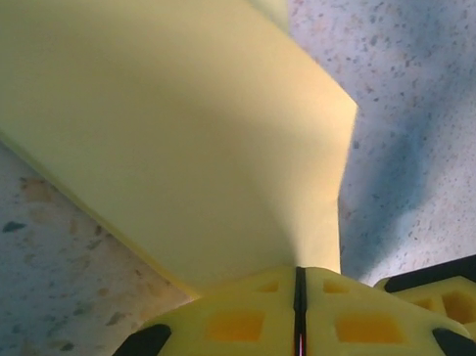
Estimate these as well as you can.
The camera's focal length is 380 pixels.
TCP aim correction toward the broad slanted sheet at (160, 89) ... Left: 2.4 cm, then up: 5.2 cm.
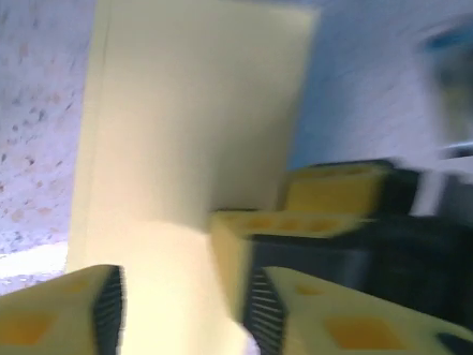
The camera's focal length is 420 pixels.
TCP aim correction toward the paper at (183, 112) ... Left: 0.3 cm, then up: 0.4 cm.
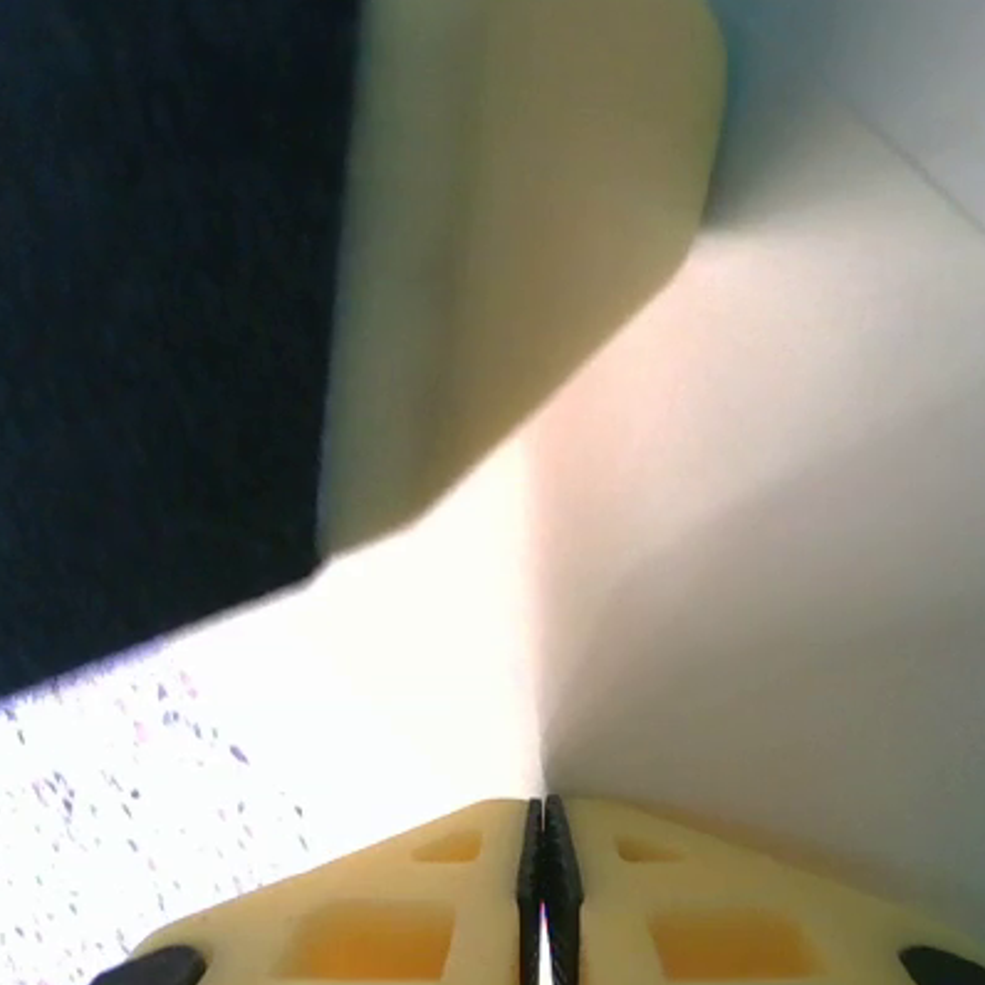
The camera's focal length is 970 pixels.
TCP aim correction toward the dark blurred mass at (11, 256) ... Left: 1.8 cm, then up: 6.5 cm.
